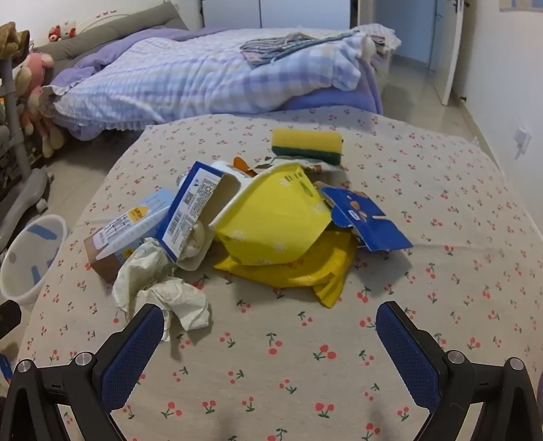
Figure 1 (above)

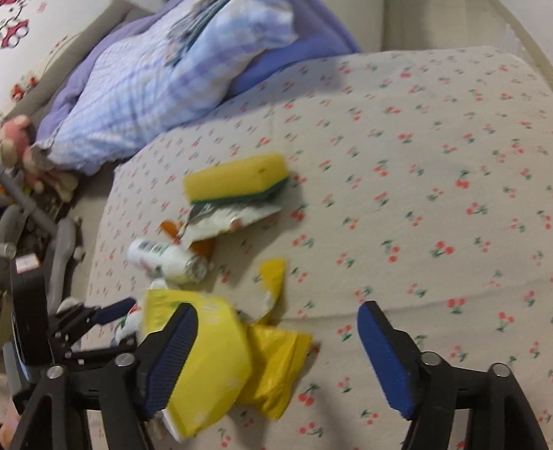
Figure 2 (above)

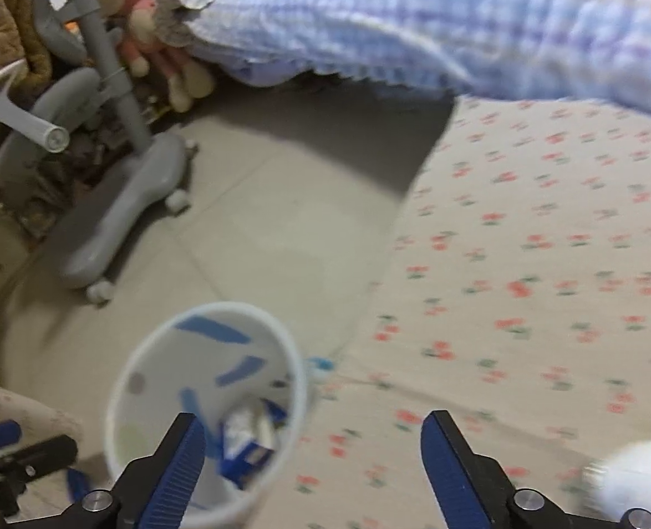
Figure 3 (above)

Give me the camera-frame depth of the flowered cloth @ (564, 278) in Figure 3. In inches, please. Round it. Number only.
9
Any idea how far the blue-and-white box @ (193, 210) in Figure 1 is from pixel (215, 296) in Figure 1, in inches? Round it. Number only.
3
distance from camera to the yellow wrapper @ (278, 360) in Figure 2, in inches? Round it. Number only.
7
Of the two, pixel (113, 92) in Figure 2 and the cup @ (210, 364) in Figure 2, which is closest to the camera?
cup @ (210, 364) in Figure 2
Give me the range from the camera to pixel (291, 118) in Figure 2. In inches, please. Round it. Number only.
12
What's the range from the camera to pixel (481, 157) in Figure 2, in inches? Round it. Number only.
7
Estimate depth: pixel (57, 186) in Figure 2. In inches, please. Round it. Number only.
49
